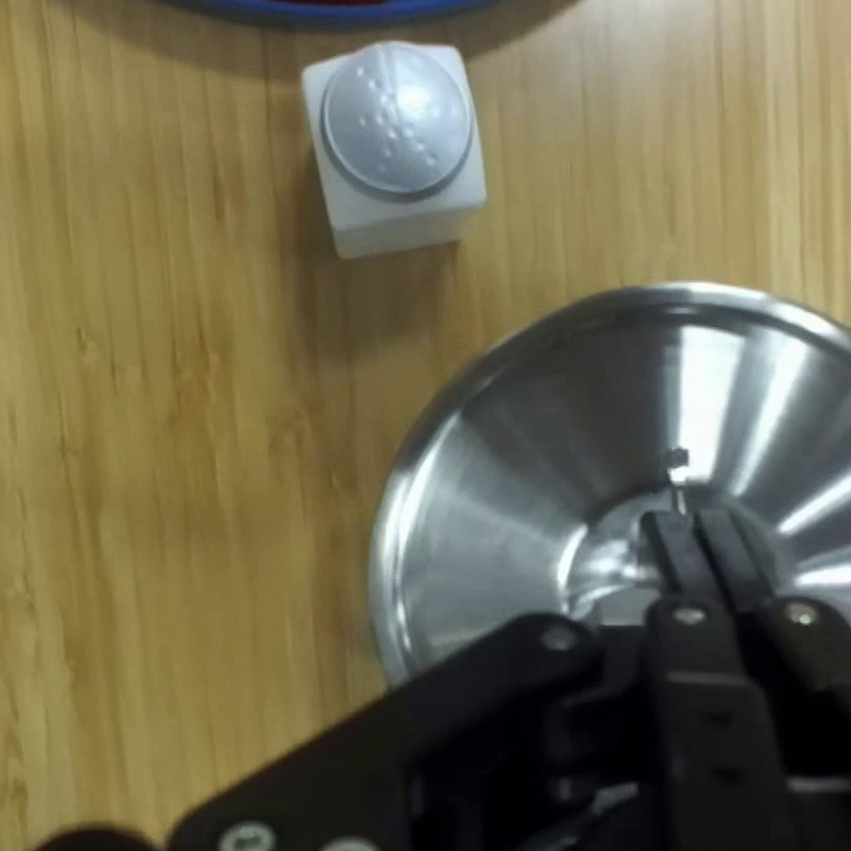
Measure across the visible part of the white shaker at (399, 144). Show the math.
True size ≈ 3.4 cm
Endpoints: (317, 161), (476, 130)
Size in the image = √((476 − 317)² + (161 − 130)²) = 162 px
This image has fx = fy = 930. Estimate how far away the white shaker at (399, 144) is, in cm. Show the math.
Depth = focal length × true size ÷ size in the image = 930 × 3.4 ÷ 162 = 19.5 cm
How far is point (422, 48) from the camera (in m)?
0.195
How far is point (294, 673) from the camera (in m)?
0.267
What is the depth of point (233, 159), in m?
0.252
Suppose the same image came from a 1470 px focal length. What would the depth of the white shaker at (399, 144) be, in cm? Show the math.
Depth = focal length × true size ÷ size in the image = 1470 × 3.4 ÷ 162 = 30.9 cm
